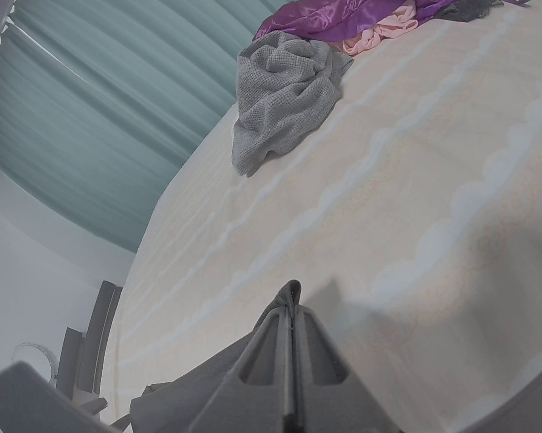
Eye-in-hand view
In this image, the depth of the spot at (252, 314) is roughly 0.144 m.
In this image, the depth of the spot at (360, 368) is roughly 0.075 m.
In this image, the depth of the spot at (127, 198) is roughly 1.680 m.
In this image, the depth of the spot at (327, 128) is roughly 0.188 m.
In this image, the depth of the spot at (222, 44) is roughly 0.989 m.
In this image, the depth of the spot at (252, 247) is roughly 0.185 m.
